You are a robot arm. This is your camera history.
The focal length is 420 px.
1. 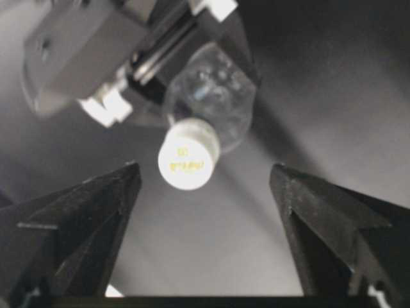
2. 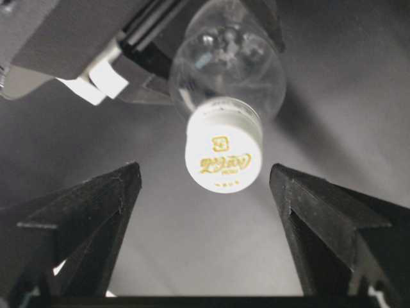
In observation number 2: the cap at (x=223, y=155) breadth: 2.9 cm
